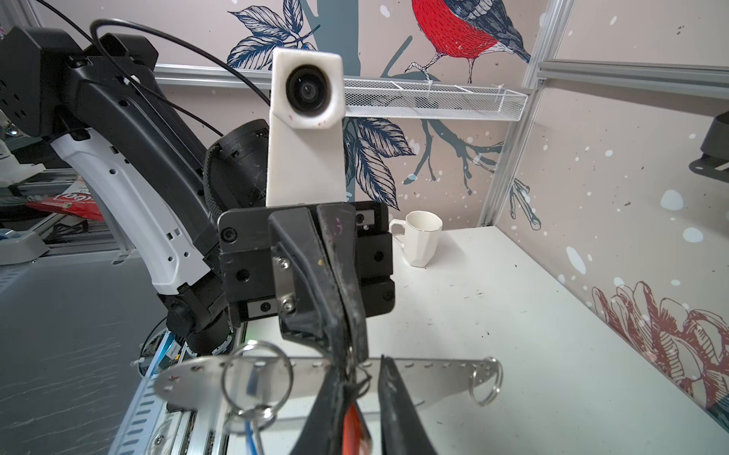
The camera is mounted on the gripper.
### Point (422, 68) or point (127, 91), which one's closer?
a: point (127, 91)
b: point (422, 68)
a

### Estimate how far from the lens point (455, 218) is.
a: 2525 millimeters
b: 4358 millimeters
c: 848 millimeters
d: 1463 millimeters
c

### How far apart are point (114, 97) and point (552, 91) in real space, point to point?
a: 5267 millimeters
b: 2846 millimeters
c: 1538 millimeters
d: 831 millimeters
d

### depth from camera for point (642, 214)
a: 857 millimeters
b: 492 millimeters
b

### Point (114, 97) is how far from the camera?
a: 466 millimeters
b: 219 millimeters
b

### Which lies at the greater depth: point (310, 225) or point (552, 91)?
a: point (552, 91)
b: point (310, 225)
a

